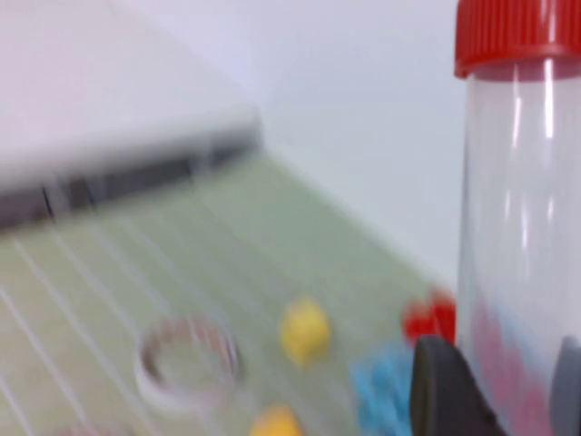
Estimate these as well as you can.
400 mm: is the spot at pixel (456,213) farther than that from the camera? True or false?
true
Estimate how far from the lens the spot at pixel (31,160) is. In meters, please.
0.592 m.
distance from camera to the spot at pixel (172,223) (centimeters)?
About 66.8 cm from the camera.
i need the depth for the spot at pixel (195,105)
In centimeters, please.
It's 77.1 cm away.
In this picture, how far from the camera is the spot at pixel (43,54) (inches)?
Depth: 32.0 in.
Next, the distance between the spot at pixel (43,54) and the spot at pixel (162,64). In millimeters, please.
Straight line: 170 mm.
